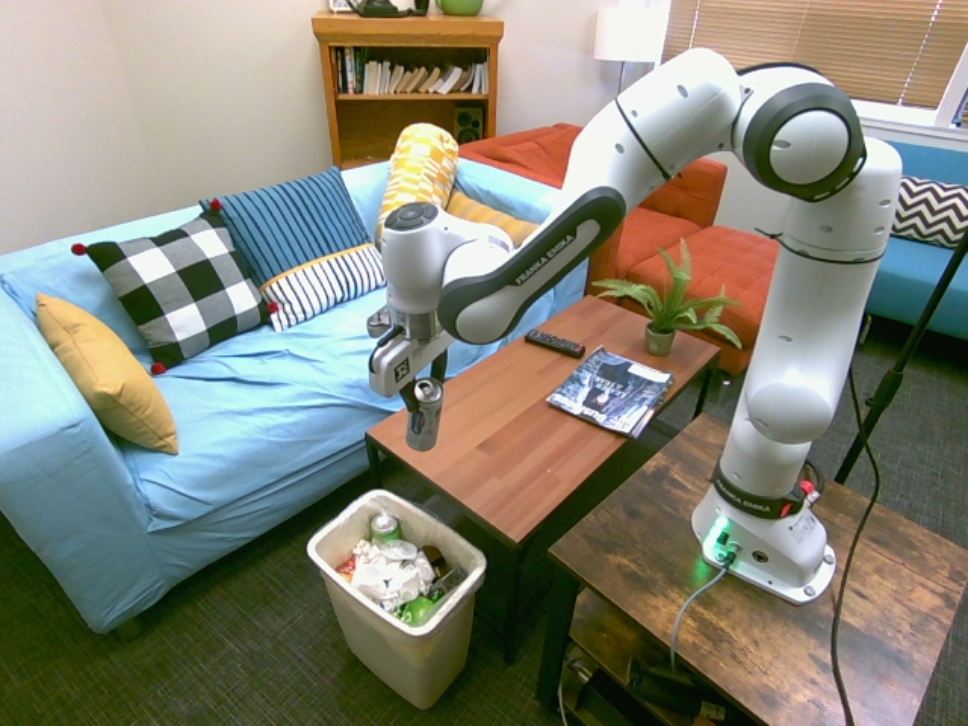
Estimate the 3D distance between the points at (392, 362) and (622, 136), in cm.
41.4
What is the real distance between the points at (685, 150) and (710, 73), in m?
0.076
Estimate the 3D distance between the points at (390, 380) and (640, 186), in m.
0.420
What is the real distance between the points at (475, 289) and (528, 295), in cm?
6.3
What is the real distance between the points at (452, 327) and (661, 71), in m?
0.360
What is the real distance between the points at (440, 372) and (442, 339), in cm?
7.8
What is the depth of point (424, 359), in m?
0.907
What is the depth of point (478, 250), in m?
0.758
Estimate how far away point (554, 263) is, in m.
0.690
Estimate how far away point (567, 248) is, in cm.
68.0
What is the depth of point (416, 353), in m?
0.884
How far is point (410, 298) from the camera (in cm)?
80.9
